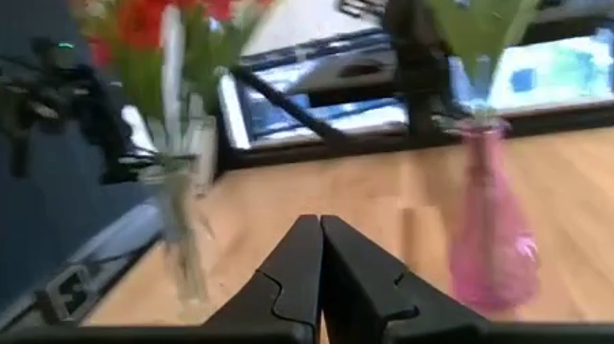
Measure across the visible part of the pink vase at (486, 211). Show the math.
Real span: about 15.5 cm
Opposite edges: (474, 122), (501, 311)
Apparent span = sqrt((501 - 474)^2 + (311 - 122)^2) = 191 px
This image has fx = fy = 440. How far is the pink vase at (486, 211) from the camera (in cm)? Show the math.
Depth = focal length * real span / apparent span = 440 * 15.5 / 191 = 35.7 cm
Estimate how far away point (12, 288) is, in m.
2.366
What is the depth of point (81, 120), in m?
0.907
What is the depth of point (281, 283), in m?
0.071
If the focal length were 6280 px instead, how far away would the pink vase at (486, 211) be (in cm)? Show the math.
Depth = focal length * real span / apparent span = 6280 * 15.5 / 191 = 509.6 cm
